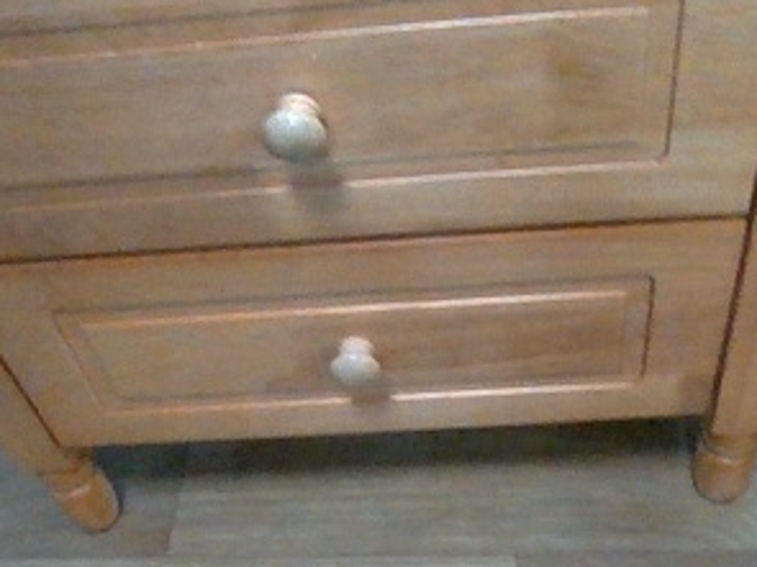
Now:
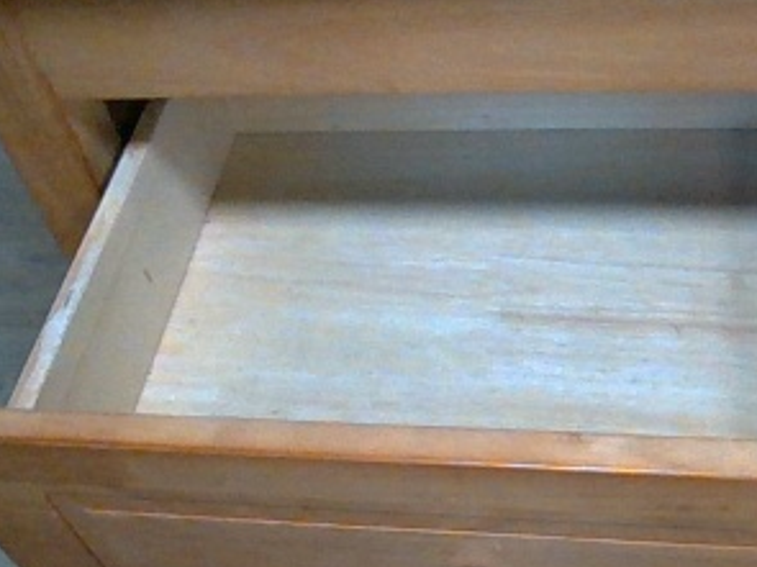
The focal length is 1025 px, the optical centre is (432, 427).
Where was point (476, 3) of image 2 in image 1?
out of view
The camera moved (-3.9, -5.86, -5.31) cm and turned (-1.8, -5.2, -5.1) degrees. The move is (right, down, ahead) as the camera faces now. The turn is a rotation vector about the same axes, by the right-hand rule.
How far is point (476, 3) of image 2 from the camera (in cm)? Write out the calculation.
Same point in image 1: out of view, so can't triangulate
Depth ≈ 35.8 cm
